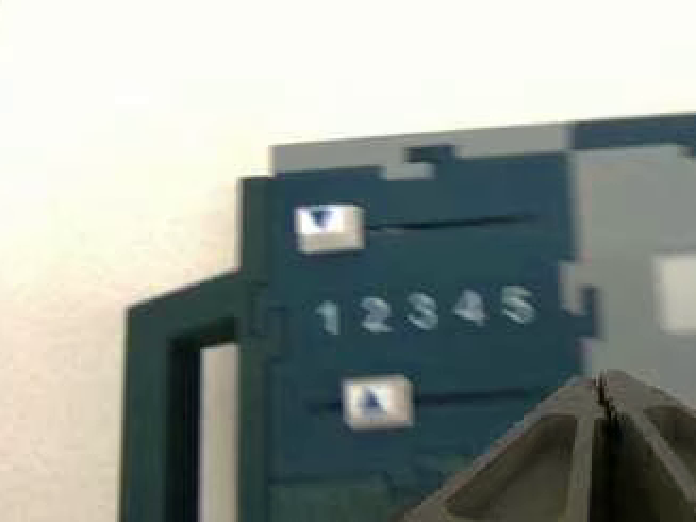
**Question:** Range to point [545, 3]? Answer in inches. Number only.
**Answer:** 15.8

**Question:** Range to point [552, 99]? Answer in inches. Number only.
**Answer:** 15.3

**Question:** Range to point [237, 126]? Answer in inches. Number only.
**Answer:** 16.6

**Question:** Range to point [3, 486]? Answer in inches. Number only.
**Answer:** 16.0

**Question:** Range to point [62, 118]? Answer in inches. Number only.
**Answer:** 17.4

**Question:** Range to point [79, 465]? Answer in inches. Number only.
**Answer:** 15.8

